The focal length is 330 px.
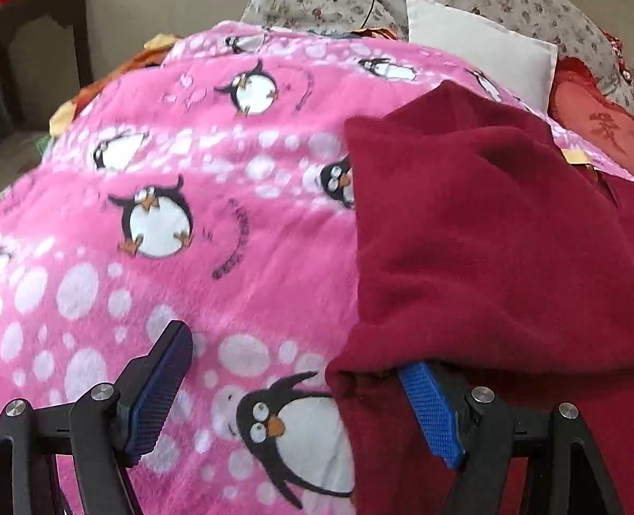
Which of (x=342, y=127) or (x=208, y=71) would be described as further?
(x=208, y=71)

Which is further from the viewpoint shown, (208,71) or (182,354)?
(208,71)

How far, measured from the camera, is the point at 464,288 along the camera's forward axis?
100 millimetres

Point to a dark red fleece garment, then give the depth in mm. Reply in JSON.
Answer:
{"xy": [508, 241], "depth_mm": 109}

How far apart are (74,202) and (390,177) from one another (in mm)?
166

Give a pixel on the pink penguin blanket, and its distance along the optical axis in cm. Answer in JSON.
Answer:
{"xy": [168, 231], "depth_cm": 13.3}

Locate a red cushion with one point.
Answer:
(603, 130)

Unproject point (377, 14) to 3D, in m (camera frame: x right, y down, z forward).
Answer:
(0.158, -0.575, 0.614)

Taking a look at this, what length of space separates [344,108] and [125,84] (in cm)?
21.3

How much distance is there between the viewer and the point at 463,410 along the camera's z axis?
2.75 inches

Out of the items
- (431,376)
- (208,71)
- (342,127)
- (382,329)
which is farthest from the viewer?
(208,71)

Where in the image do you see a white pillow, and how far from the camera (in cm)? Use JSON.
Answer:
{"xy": [481, 45], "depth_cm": 54.4}

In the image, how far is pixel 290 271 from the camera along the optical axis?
140mm

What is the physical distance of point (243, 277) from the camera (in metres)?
0.132

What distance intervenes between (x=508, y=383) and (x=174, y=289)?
0.439 ft

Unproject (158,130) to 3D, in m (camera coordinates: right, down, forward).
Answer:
(-0.119, -0.096, 0.215)

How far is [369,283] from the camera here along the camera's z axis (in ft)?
0.401

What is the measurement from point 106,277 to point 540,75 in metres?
0.874

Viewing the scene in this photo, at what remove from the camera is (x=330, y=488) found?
0.311ft

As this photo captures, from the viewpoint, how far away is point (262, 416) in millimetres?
105

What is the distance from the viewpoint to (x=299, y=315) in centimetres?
13.0
